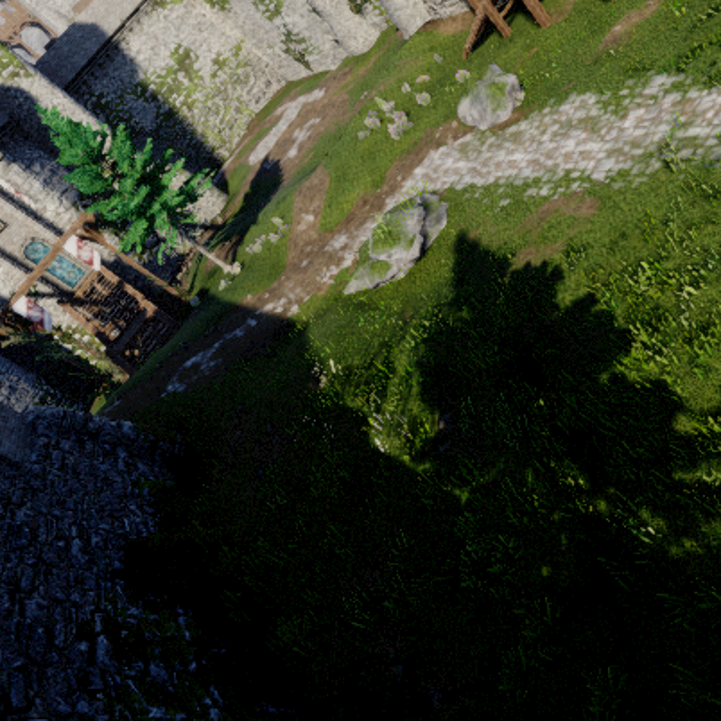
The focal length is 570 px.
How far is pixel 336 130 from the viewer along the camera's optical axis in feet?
108

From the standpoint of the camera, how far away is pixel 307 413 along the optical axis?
14428mm

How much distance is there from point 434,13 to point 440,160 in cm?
1261

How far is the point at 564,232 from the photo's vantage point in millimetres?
13382

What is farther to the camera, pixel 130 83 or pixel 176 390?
pixel 130 83

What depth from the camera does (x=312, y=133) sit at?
118 feet

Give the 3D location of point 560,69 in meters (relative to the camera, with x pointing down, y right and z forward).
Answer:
(-9.53, 6.50, 17.62)

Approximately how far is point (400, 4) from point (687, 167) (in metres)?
22.4

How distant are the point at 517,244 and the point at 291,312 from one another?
9892 mm

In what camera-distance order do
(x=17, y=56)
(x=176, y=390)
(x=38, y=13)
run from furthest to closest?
1. (x=38, y=13)
2. (x=17, y=56)
3. (x=176, y=390)

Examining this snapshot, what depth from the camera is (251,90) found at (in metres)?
49.5

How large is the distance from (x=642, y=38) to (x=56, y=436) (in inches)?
759

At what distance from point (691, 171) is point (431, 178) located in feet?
34.5

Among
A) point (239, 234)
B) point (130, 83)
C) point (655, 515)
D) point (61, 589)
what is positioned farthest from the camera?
point (130, 83)

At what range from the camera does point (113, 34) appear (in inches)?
1726

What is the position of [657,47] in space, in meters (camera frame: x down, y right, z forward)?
(-8.48, 8.00, 14.56)

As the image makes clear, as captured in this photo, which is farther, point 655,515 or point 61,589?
point 61,589

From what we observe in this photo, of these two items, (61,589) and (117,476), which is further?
(117,476)

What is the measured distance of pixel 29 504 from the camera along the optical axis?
457 inches

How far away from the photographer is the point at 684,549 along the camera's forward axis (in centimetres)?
820

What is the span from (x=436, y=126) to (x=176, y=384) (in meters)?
14.4

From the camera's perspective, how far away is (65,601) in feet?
31.2

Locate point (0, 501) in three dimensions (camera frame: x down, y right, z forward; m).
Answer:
(2.57, -6.82, 11.25)
